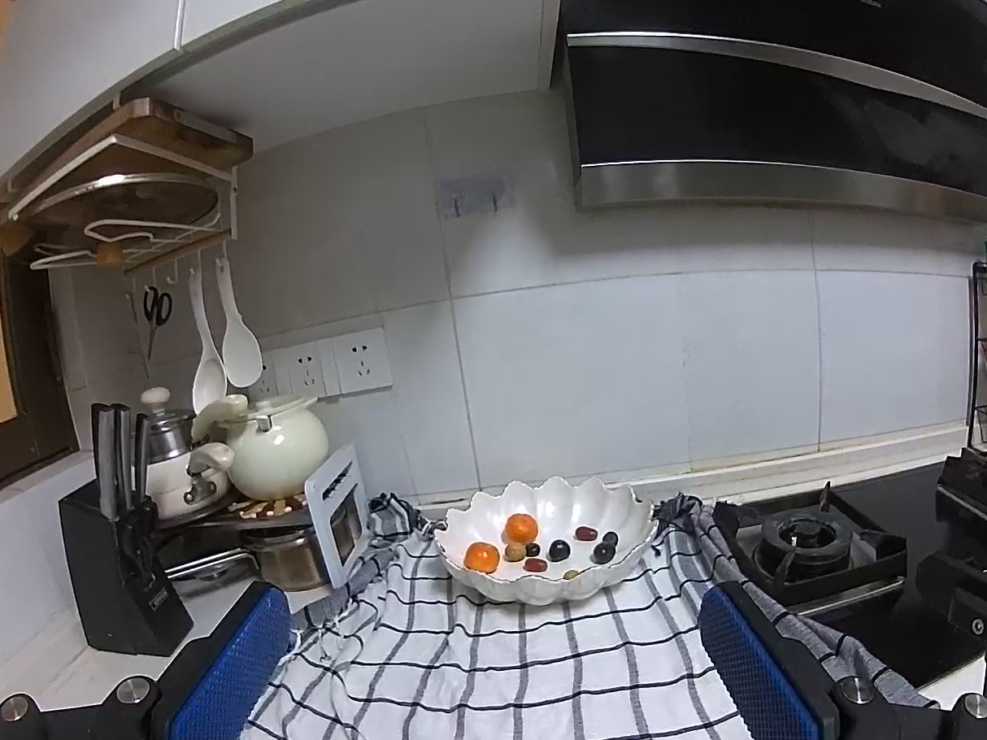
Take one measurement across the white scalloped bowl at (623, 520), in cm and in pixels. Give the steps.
Real span ≈ 27.1 cm
Opposite edges: (440, 554), (652, 528)
Span in the image = √((652 − 440)² + (554 − 528)²) = 214 px
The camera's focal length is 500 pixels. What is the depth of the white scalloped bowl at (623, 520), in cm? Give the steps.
Depth = focal length × real span ÷ span in the image = 500 × 27.1 ÷ 214 = 63.3 cm
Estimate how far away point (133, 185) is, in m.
0.373
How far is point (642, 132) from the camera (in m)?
0.501
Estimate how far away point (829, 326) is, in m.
0.675
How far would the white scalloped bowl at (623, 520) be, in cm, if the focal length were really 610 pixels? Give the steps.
Depth = focal length × real span ÷ span in the image = 610 × 27.1 ÷ 214 = 77.2 cm
